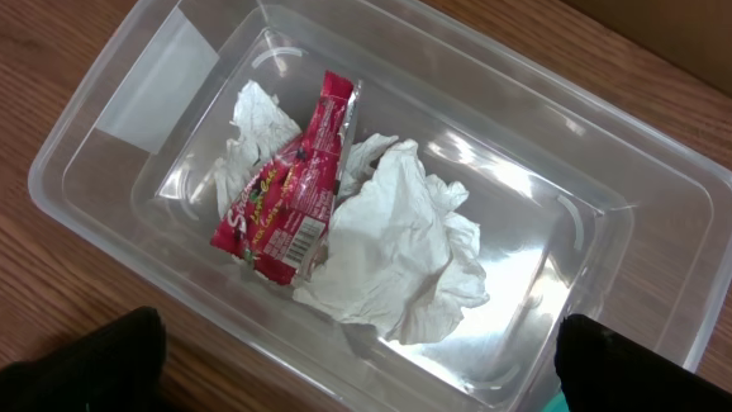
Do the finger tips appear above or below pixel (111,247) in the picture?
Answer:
below
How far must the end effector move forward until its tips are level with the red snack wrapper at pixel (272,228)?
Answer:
15.4 centimeters
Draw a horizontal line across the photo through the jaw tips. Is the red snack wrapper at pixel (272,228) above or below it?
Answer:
above
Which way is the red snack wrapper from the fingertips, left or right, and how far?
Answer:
left by 5.7 centimeters
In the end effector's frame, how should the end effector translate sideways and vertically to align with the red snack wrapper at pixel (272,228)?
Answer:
left by 5.7 centimeters, then down by 6.9 centimeters
